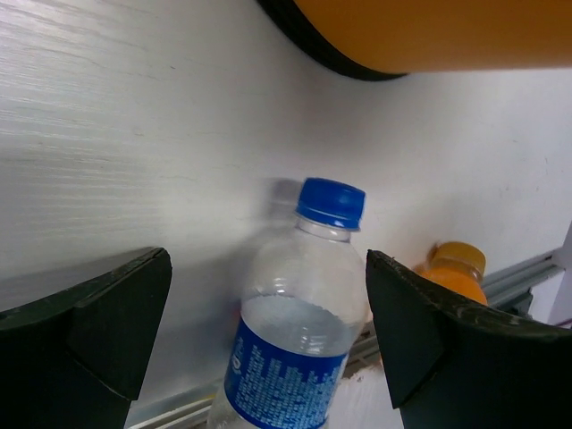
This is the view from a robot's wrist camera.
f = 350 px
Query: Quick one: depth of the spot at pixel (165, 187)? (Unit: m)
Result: Roughly 0.146 m
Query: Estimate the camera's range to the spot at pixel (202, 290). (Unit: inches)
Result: Roughly 6.8 in
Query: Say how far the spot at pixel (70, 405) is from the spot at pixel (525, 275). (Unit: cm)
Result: Roughly 60.2 cm
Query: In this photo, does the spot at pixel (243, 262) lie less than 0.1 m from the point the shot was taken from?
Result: Nope
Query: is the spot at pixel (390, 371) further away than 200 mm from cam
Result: Nope
